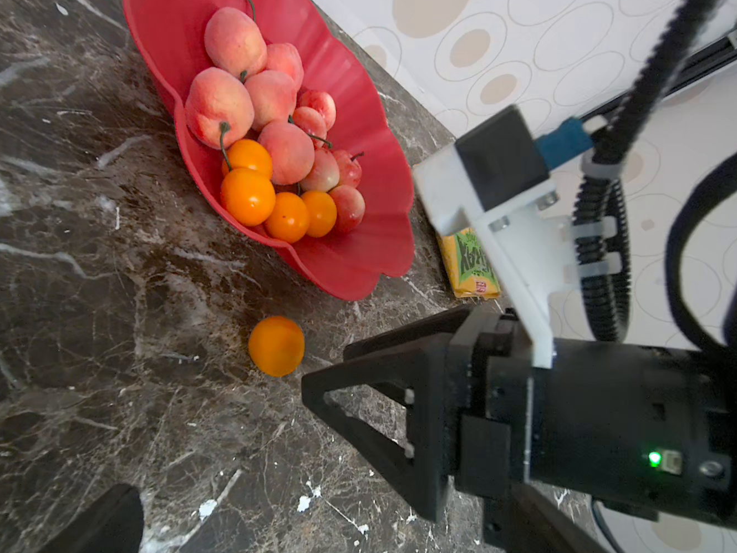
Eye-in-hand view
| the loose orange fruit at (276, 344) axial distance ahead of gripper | 4.5 in |
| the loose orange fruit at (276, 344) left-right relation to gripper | left |
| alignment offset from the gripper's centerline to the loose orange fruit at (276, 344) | left by 1.0 in / down by 1.2 in |
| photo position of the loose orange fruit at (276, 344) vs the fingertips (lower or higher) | higher |
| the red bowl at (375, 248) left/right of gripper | right |
